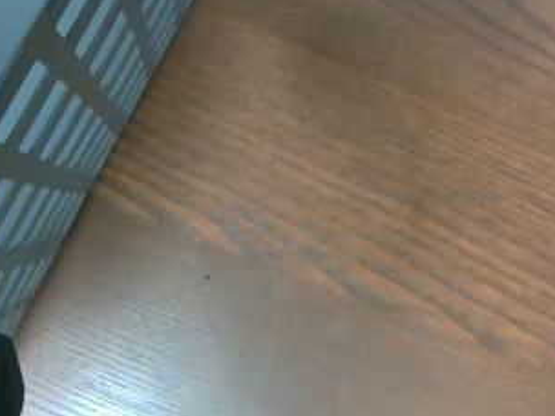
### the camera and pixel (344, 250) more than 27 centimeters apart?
Yes

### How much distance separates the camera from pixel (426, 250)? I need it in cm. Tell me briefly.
It's roughly 38.8 centimeters from the lens.

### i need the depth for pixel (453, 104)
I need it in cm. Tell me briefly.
39.5 centimeters, roughly.

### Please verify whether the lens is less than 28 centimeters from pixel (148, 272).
No

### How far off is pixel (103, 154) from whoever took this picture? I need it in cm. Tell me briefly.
It's roughly 33.6 centimeters from the lens.

